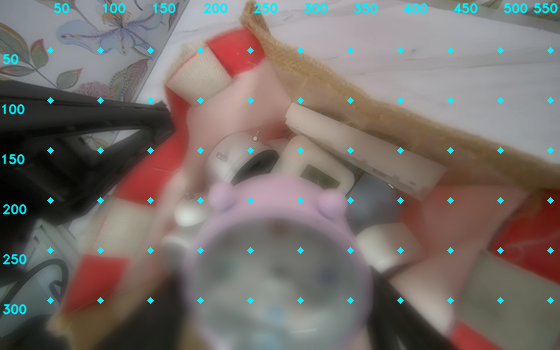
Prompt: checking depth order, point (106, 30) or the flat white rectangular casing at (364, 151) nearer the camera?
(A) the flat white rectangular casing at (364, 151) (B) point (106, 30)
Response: (A) the flat white rectangular casing at (364, 151)

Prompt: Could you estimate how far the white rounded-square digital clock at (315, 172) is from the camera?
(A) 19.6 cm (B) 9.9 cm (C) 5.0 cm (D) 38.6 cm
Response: (A) 19.6 cm

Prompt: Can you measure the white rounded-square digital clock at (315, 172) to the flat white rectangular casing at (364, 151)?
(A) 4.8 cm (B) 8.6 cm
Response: (A) 4.8 cm

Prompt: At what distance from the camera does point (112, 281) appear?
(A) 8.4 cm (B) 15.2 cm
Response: (B) 15.2 cm

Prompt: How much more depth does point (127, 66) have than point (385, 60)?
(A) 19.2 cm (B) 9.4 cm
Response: (A) 19.2 cm

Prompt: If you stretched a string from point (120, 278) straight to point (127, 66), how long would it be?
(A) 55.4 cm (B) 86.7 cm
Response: (A) 55.4 cm

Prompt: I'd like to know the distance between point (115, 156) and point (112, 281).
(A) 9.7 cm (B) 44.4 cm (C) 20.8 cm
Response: (A) 9.7 cm

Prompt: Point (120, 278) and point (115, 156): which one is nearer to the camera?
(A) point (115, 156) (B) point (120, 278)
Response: (A) point (115, 156)

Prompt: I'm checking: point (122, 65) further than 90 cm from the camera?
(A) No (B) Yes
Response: (A) No

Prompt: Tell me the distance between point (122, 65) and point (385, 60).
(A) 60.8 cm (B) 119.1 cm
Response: (A) 60.8 cm

